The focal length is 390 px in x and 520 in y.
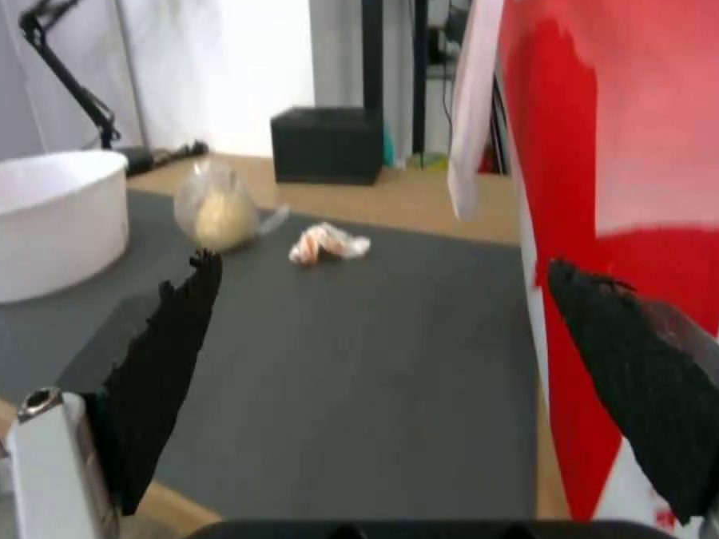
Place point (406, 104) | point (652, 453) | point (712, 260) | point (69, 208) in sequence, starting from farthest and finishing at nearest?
point (406, 104) > point (69, 208) > point (712, 260) > point (652, 453)

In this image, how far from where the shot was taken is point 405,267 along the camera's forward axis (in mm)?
490

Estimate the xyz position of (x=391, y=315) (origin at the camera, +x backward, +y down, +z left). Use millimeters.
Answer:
(-413, 36, -34)

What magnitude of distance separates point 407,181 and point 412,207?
111 mm

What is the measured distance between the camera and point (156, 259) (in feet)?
1.73

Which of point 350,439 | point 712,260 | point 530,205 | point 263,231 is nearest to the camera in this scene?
point 712,260

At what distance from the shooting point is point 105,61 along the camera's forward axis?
1003mm

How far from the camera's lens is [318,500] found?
26.2 centimetres

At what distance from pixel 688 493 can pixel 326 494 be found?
0.732 ft

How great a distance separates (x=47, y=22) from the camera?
83.4 cm

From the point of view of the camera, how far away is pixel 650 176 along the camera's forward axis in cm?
14.3

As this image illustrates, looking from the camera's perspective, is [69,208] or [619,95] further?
[69,208]

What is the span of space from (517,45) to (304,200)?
52.8cm

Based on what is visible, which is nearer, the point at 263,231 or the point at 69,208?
the point at 69,208

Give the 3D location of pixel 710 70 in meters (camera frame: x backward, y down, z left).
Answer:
(-0.123, -0.047, -0.110)

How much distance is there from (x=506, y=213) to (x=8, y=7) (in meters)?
1.37

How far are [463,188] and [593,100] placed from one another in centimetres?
8.6

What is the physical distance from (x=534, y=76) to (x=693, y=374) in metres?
0.14

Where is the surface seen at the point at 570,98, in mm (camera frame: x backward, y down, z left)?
(-165, -54, -89)

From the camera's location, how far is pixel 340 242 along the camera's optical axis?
50.1cm

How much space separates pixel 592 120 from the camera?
0.517 ft

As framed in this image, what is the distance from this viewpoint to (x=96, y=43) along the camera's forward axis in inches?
39.08

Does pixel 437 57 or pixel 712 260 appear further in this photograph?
pixel 437 57
